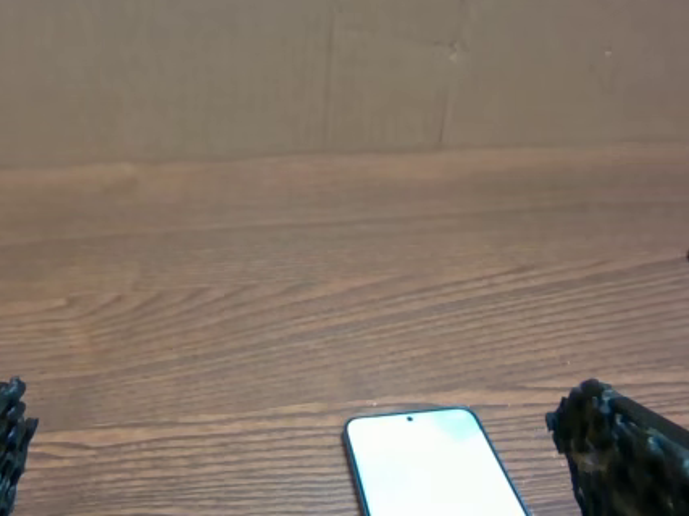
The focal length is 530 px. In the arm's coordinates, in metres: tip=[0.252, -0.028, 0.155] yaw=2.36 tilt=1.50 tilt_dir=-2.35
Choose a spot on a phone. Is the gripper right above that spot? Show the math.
Phone: pixel (428, 470)
Spot straight below the gripper: below the picture
Error right in the picture: about 0.082 m
Error up in the picture: about 0.104 m
Picture right, in the arm's axes = (cos(yaw), sin(yaw)) = (cos(2.36), sin(2.36)) = (-0.710, 0.704)
Picture up, in the arm's axes = (-sin(yaw), cos(yaw)) = (-0.704, -0.710)
Move = error right * picture right + error up * picture up = 0.082 * (-0.710, 0.704) + 0.104 * (-0.704, -0.710) = (-0.131, -0.016) m
New position = tip + move = (0.252, -0.028) + (-0.131, -0.016) = (0.121, -0.044) m
Length of the move = sqrt((-0.131)^2 + (-0.016)^2) = 0.132 m
Lined up (within 0.02 m)? 0.132 >= 0.02, so no
